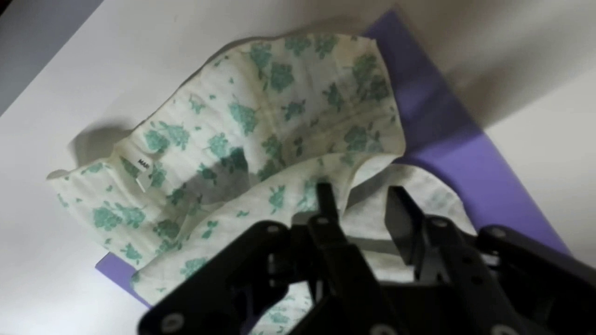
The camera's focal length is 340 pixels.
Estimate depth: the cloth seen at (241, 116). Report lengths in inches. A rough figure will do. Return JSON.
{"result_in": 7}
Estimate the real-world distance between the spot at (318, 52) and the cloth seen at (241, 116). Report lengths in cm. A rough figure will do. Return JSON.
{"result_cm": 5}
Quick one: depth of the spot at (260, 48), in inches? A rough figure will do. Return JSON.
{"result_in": 7}
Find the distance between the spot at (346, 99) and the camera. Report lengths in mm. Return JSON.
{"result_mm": 169}
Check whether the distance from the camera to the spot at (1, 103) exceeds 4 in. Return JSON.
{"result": true}
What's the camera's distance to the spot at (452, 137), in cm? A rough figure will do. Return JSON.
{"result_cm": 18}
